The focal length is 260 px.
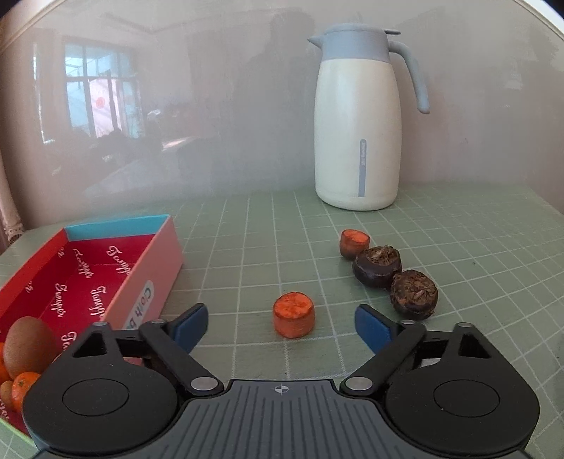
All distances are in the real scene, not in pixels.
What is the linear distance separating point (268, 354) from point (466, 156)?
53.7cm

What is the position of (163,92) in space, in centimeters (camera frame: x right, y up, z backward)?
(-20.3, 26.1, -36.5)

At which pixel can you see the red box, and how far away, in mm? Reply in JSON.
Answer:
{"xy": [105, 275], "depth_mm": 251}

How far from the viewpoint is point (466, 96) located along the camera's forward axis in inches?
14.36

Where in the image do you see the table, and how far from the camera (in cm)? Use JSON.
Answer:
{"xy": [458, 247], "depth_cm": 25.8}

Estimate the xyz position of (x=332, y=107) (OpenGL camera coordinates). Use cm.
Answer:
(6.5, 17.3, -29.8)

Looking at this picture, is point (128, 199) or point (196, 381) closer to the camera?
point (196, 381)

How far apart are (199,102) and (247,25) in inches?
6.19

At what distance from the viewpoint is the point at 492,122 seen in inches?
15.19

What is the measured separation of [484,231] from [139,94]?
588mm

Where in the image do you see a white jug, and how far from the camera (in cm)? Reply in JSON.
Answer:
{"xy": [358, 117], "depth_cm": 28.9}

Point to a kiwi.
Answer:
[28,346]

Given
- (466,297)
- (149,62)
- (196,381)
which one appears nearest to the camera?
(196,381)

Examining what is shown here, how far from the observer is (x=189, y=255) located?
11.20 inches

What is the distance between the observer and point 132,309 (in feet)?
0.519

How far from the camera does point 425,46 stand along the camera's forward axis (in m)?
0.324

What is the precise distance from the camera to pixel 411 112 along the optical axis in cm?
39.1

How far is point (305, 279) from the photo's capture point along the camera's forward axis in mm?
238

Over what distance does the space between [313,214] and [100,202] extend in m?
0.435

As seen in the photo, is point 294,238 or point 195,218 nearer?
point 294,238

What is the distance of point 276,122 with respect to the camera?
0.405m
